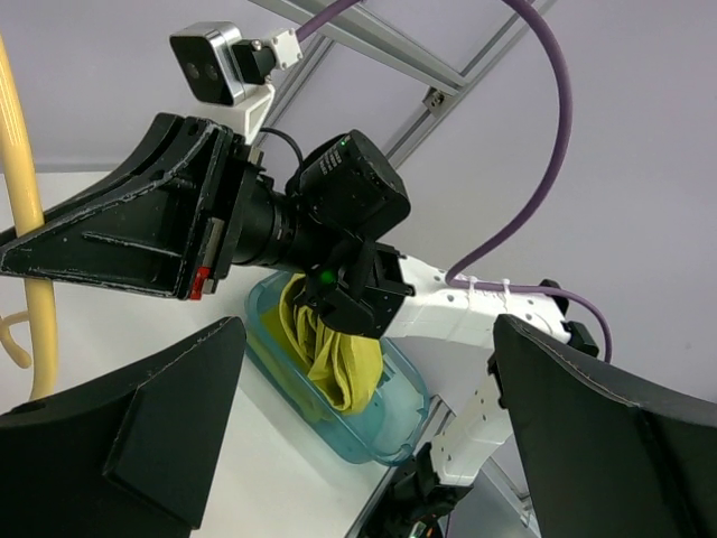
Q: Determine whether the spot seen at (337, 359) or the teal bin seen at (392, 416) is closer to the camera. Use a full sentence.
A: Comparing the spot seen at (337, 359) and the teal bin seen at (392, 416), the smaller distance from the camera belongs to the spot seen at (337, 359).
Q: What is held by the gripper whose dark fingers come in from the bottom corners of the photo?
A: Nothing, it looks empty
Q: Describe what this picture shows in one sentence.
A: A black and white robot arm with a camera on it reaches over a white surface, near a translucent blue-green container with yellow fabric inside and a curved yellow object at the left.
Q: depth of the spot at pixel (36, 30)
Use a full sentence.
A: As far as I can tell, the spot at pixel (36, 30) is 530 mm from the camera.
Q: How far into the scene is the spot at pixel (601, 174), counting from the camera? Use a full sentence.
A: The camera is separated from the spot at pixel (601, 174) by 757 mm.
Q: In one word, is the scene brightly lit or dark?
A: Bright
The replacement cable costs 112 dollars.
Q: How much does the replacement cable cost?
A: The replacement cable costs 112 dollars.
